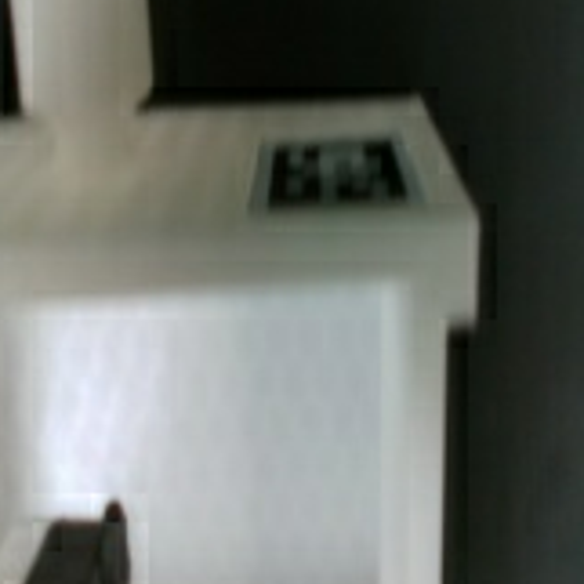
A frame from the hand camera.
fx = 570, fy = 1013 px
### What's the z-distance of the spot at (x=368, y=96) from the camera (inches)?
4.2

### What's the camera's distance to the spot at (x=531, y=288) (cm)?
11.3

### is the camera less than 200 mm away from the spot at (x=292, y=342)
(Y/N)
Y.

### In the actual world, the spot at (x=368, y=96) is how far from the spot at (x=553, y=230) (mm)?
40

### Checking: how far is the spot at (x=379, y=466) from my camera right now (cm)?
12.3

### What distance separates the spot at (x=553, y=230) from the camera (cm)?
11.1

